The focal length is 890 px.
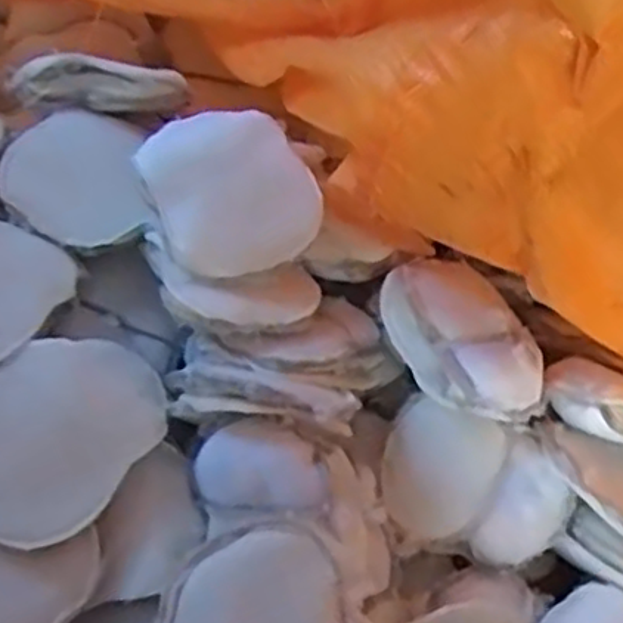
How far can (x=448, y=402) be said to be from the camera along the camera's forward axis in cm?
80.4

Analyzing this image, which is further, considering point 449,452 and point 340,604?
point 449,452

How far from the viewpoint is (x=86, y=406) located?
75.8 centimetres

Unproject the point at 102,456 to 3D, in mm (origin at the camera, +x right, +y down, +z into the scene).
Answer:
(-169, 117, 748)

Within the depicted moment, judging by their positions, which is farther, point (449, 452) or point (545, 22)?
point (449, 452)

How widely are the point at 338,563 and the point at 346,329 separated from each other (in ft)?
0.711

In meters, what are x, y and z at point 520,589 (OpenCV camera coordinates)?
(0.195, 0.259, 0.835)

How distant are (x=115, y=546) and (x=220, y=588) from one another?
0.099 metres

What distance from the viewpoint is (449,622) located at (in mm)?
737

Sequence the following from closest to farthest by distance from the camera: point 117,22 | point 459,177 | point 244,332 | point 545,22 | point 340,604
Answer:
1. point 545,22
2. point 459,177
3. point 340,604
4. point 244,332
5. point 117,22

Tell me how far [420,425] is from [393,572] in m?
0.133

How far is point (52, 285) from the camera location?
79.1 cm

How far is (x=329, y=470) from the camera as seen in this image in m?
0.739

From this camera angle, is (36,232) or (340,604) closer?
(340,604)

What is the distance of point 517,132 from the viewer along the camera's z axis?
532mm

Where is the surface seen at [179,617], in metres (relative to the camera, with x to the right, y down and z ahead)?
(-0.096, 0.225, 0.680)

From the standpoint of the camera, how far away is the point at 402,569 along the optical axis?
0.823m

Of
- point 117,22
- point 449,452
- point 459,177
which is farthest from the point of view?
point 117,22

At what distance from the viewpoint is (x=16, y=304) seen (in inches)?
30.17

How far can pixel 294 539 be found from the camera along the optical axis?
0.713 m

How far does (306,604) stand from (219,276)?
11.04 inches

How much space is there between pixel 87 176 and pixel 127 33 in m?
0.270

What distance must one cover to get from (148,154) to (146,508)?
0.311 m
